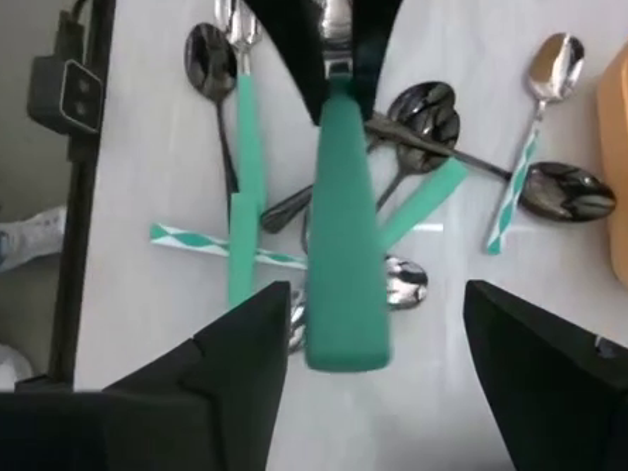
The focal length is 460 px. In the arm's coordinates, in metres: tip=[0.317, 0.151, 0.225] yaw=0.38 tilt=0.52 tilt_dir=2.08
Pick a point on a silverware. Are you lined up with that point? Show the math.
Silverware: pixel (209, 59)
Spot straight below the gripper: (375, 297)
Error right in the image ~ -0.117 m
Error up in the image ~ 0.173 m
Image right, in the arm's axes = (cos(yaw), sin(yaw)) = (cos(0.38), sin(0.38)) = (0.929, 0.371)
Image up, in the arm's axes = (-sin(yaw), cos(yaw)) = (-0.371, 0.929)
Move = error right * image right + error up * image up = -0.117 * (0.929, 0.371) + 0.173 * (-0.371, 0.929) = (-0.173, 0.117) m
Goal = tip + move = (0.317, 0.151) + (-0.173, 0.117) = (0.144, 0.268) m
Distance to move = sqrt((-0.173)**2 + 0.117**2) = 0.209 m
Lined up (within 0.02 m)? 0.209 >= 0.02, so no
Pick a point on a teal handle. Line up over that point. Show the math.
Teal handle: pixel (347, 317)
Spot straight below the gripper: (375, 297)
Error right in the image ~ -0.006 m
Error up in the image ~ -0.004 m
Image right, in the arm's axes = (cos(yaw), sin(yaw)) = (cos(0.38), sin(0.38)) = (0.929, 0.371)
Image up, in the arm's axes = (-sin(yaw), cos(yaw)) = (-0.371, 0.929)
Move = error right * image right + error up * image up = -0.006 * (0.929, 0.371) + (-0.004) * (-0.371, 0.929) = (-0.004, -0.006) m
Goal = tip + move = (0.317, 0.151) + (-0.004, -0.006) = (0.313, 0.145) m
Distance to move = sqrt((-0.004)**2 + (-0.006)**2) = 0.007 m
Lined up before the move (within 0.02 m)? 0.007 < 0.02, so yes
